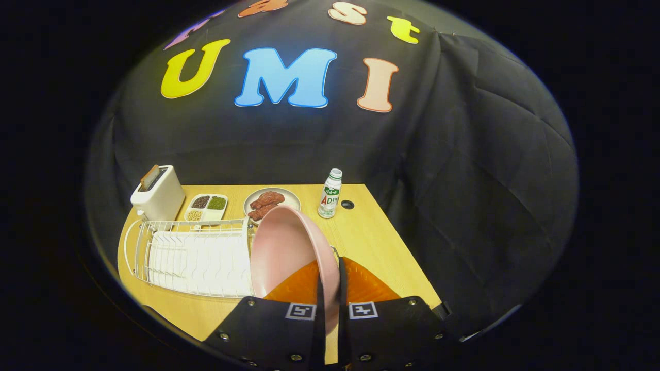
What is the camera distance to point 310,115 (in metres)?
0.580

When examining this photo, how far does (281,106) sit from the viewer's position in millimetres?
529

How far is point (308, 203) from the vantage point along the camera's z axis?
0.658m

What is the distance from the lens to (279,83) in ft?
1.519

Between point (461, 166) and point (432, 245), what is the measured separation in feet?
1.493

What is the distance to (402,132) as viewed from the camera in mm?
730

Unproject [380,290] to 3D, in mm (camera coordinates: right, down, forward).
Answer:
(28, 69, 84)

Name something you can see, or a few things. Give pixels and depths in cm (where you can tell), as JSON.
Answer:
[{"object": "white divided tray", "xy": [207, 206], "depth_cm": 48.4}, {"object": "boxy white toaster", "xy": [159, 196]}, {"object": "round grey dish", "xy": [293, 203]}, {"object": "plate", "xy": [286, 249], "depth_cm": 21.6}, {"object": "small white bottle", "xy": [330, 194], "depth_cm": 52.3}, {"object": "light wooden table", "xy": [381, 241], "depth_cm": 53.8}]

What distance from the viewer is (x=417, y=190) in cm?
79.4

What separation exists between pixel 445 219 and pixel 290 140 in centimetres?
77.6

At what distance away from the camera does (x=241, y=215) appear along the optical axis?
1.704ft

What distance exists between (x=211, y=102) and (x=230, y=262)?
63.5cm

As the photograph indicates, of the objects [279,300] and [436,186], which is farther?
[436,186]

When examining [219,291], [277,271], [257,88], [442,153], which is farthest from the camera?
[442,153]

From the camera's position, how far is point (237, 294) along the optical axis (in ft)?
0.888

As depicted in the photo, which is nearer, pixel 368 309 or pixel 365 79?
pixel 368 309

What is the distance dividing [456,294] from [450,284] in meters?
0.081

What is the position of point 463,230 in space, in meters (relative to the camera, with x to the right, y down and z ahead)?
(0.552, 0.186, 0.553)
